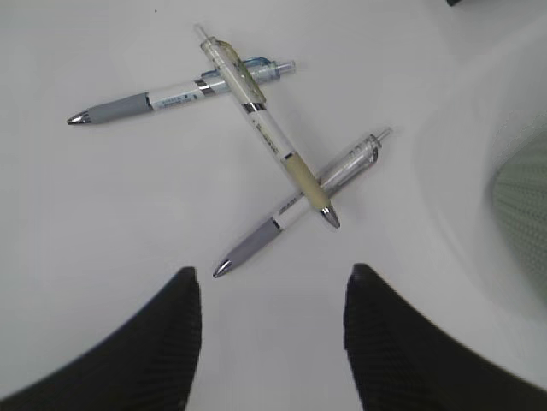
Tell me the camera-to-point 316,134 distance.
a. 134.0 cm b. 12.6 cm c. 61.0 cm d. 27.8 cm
d.

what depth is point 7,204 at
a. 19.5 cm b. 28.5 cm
b.

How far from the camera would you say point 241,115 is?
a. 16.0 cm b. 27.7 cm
b.

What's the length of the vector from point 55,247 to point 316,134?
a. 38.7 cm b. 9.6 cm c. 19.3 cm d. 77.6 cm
c.

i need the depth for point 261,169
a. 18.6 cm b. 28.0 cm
b.

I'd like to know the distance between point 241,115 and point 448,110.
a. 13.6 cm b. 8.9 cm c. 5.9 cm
a.

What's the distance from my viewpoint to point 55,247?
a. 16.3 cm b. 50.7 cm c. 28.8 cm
c.

